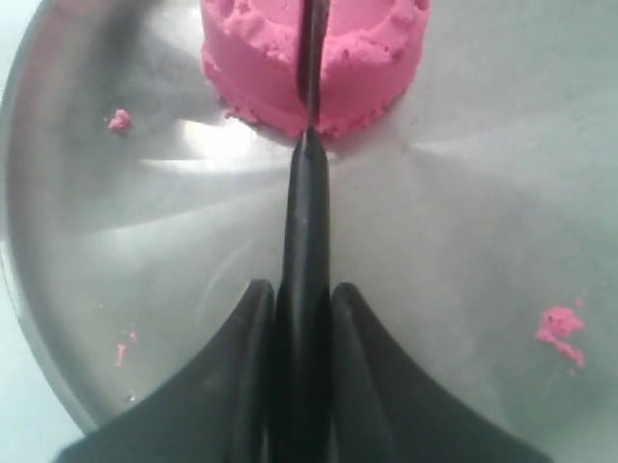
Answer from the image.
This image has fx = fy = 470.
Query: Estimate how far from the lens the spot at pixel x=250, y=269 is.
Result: ~15.2 centimetres
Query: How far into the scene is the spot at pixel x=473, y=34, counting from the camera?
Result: ~18.2 centimetres
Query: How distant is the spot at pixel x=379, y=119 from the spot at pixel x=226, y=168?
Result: ~5.7 centimetres
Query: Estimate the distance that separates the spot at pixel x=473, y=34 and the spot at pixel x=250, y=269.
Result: ~12.2 centimetres
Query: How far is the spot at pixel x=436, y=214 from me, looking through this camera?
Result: ~16.0 centimetres
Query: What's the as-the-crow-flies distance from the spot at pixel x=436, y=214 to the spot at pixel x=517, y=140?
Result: ~4.1 centimetres
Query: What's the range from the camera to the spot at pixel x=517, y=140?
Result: ~16.8 centimetres
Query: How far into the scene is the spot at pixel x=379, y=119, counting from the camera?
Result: ~17.1 centimetres
